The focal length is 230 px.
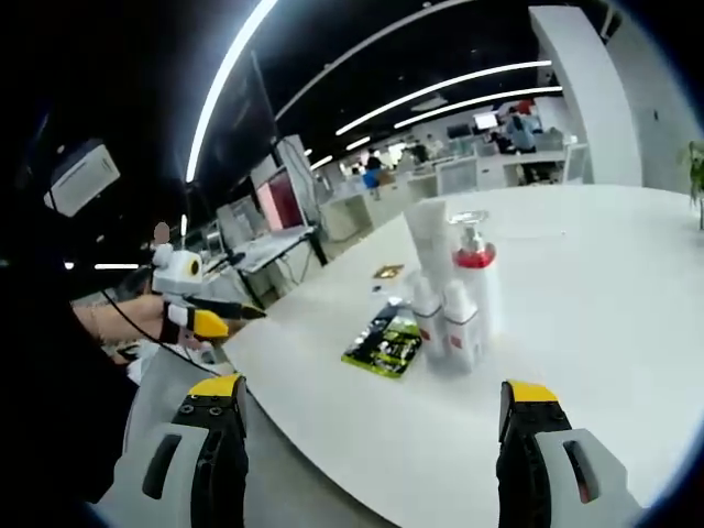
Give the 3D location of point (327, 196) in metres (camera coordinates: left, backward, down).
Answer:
(0.700, -4.101, -1.415)

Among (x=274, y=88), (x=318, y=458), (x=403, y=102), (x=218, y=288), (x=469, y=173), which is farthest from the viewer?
(x=403, y=102)

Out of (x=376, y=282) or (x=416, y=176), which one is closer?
(x=376, y=282)

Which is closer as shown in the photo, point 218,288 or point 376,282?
point 376,282

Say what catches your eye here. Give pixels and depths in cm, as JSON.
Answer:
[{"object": "red collar", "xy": [474, 259], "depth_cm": 21.0}, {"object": "tall white tube", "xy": [430, 239], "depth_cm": 24.0}]

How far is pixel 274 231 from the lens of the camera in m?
0.944

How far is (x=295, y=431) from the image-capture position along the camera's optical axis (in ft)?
0.777

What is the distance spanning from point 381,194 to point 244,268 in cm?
250.2

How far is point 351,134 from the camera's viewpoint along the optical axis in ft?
14.951

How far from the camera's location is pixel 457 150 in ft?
12.800

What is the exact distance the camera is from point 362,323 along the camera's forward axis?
16.21 inches

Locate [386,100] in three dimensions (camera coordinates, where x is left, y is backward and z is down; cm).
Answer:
(-47.1, -404.0, -376.2)

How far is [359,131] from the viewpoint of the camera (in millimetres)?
4537

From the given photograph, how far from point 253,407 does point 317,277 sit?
0.467 m

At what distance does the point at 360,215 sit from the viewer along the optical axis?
3.790 m

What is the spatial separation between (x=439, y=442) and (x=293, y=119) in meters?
5.186

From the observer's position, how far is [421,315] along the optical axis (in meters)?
0.239

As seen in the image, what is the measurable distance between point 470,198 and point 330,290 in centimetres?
76.5
